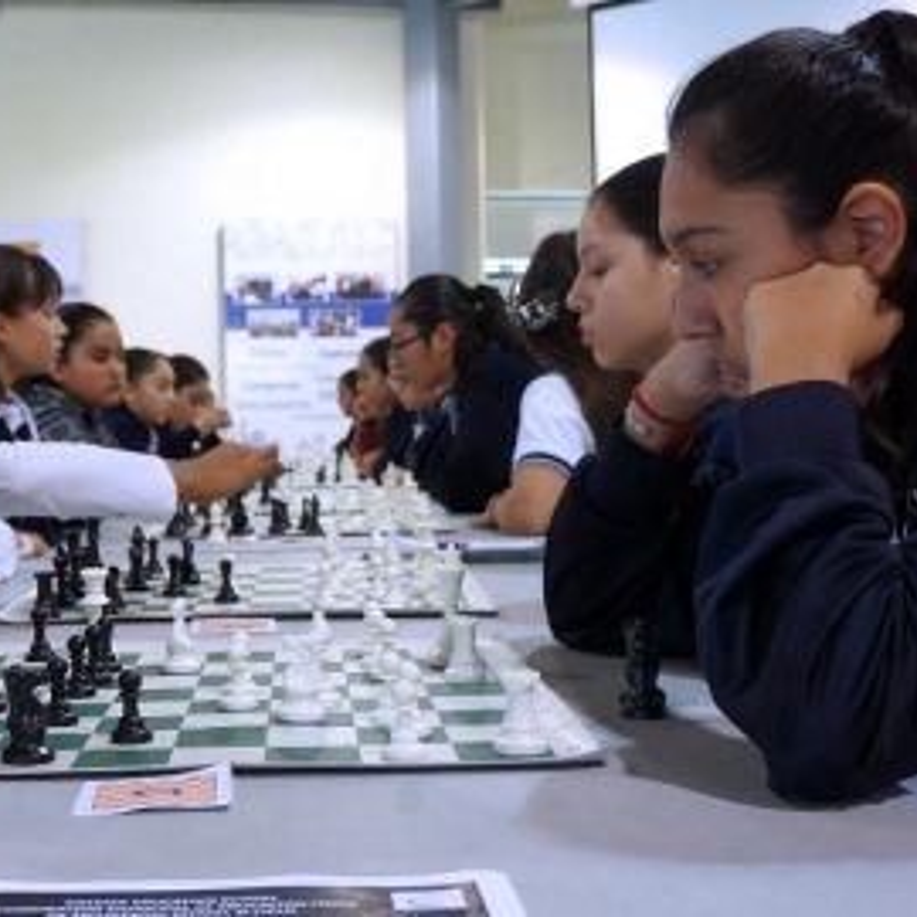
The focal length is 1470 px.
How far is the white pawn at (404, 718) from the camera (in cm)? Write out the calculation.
Edges: (405, 675), (405, 761)
Real size ≈ 7.1 cm
Size in pixels = 761 − 675 = 86 px
Depth = focal length × real size ÷ size in pixels = 1470 × 7.1 ÷ 86 = 121.4 cm
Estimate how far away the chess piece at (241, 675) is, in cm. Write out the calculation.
Edges: (247, 632), (232, 711)
Real size ≈ 7.7 cm
Size in pixels = √((247 − 232)² + (711 − 632)²) = 80 px
Depth = focal length × real size ÷ size in pixels = 1470 × 7.7 ÷ 80 = 141.5 cm
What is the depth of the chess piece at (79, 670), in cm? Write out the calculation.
Edges: (79, 635), (82, 698)
Real size ≈ 6.3 cm
Size in pixels = √((82 − 79)² + (698 − 635)²) = 63 px
Depth = focal length × real size ÷ size in pixels = 1470 × 6.3 ÷ 63 = 147.0 cm
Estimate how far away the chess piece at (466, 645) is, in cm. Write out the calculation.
Edges: (464, 616), (464, 682)
Real size ≈ 7.0 cm
Size in pixels = 682 − 616 = 66 px
Depth = focal length × real size ÷ size in pixels = 1470 × 7.0 ÷ 66 = 155.9 cm
